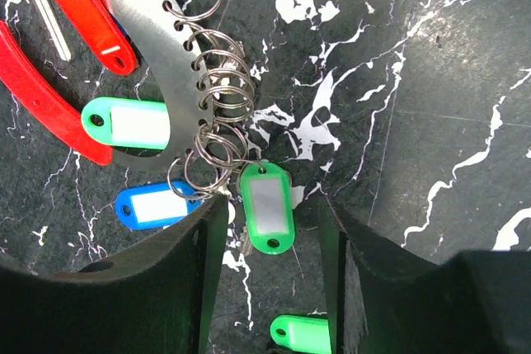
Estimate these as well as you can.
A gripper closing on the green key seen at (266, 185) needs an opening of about 0.9 inches.
